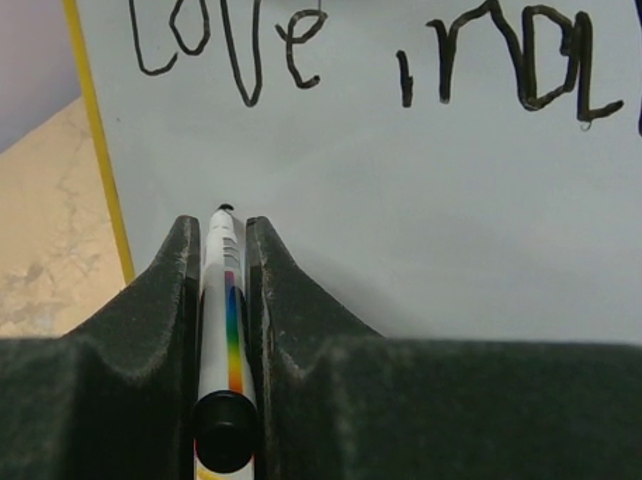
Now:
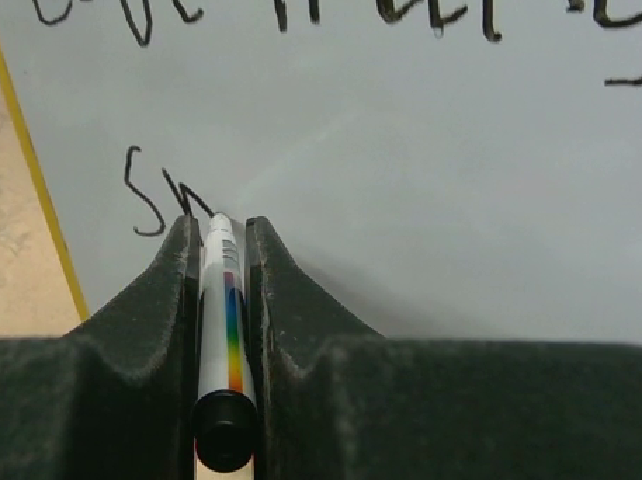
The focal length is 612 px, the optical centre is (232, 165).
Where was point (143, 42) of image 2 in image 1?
[250, 103]
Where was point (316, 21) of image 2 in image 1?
[446, 100]
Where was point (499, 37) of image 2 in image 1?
out of view
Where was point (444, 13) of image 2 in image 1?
[595, 106]
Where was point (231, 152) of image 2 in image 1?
[334, 219]
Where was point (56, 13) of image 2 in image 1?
[159, 64]
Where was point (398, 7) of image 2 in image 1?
[541, 95]
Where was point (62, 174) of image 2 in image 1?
[151, 218]
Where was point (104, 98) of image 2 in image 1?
[204, 151]
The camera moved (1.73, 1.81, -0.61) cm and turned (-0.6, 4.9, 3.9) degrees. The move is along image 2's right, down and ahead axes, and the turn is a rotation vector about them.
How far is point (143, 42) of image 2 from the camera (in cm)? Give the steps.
Same point in image 1: (250, 103)
Lens distortion: small
Without the rotation = (250, 103) rotated by (0.6, -4.9, -3.9) degrees = (193, 97)
Parallax in y = 97 - 42 = 55 px
Pixels from centre = 97 - 165 = -68 px
Depth = (focal length * move down - pixels from centre * move ahead) / parallax = (612 * 1.81 - (-68) * (-0.61)) / 55 = (1107.72 - 41.48) / 55 = 1066.24 / 55 = 19.4 cm
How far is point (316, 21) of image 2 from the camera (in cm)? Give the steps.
Same point in image 1: (446, 100)
Lens distortion: small
Without the rotation = (446, 100) rotated by (0.6, -4.9, -3.9) degrees = (384, 83)
Parallax in x = 384 - 316 = 68 px
Pixels from centre = 384 - 232 = 152 px
Depth = (focal length * move right - pixels from centre * move ahead) / parallax = (612 * 1.73 - 152 * (-0.61)) / 68 = (1058.76 - (-92.72)) / 68 = 1151.48 / 68 = 16.9 cm
